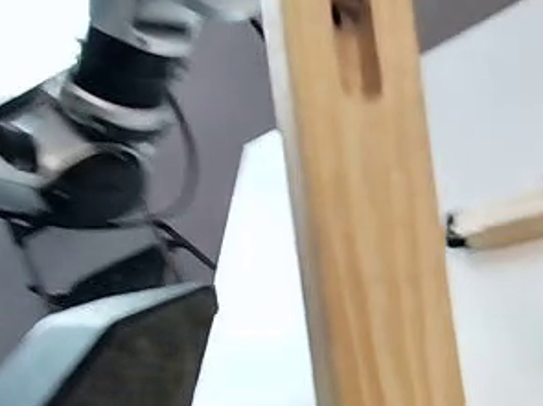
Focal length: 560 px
Operator: Estimate the distance from the camera to the spot at pixel (x=433, y=245).
Robot: about 10.2cm
Operator: Which sits further from the lens, the spot at pixel (x=23, y=169) or the spot at pixel (x=398, y=291)?
Robot: the spot at pixel (x=23, y=169)
Operator: Judging by depth only, is the spot at pixel (x=157, y=401) nearer to the viewer than the spot at pixel (x=350, y=186)?
Robot: yes
Operator: depth of the spot at pixel (x=394, y=250)
Robot: about 10.1cm
